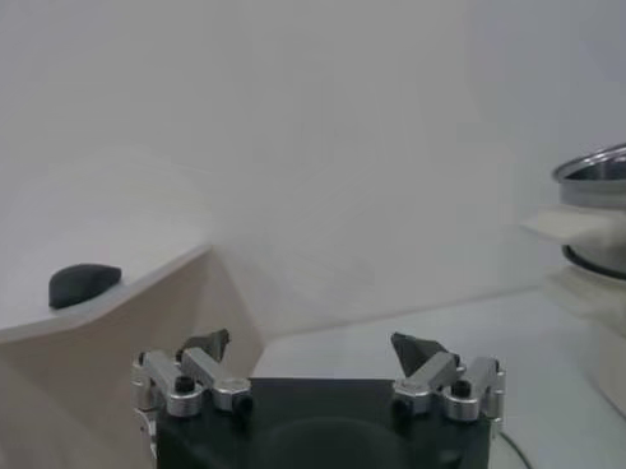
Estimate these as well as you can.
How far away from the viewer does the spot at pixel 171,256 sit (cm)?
about 63.8 centimeters
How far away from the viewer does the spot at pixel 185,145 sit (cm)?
about 71.1 centimeters
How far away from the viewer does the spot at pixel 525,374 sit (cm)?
about 45.9 centimeters
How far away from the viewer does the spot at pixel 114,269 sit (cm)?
about 52.4 centimeters
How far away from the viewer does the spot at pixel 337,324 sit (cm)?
about 74.4 centimeters
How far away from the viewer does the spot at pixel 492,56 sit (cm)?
about 63.3 centimeters
